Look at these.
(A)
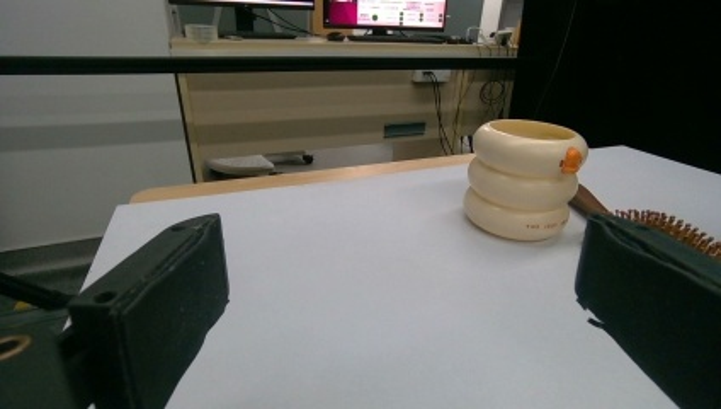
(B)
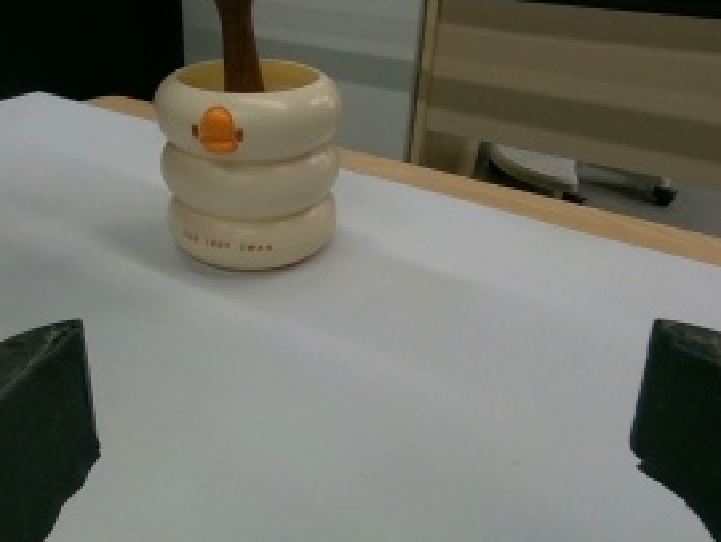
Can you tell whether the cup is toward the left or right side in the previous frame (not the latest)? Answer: right
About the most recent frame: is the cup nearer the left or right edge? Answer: left
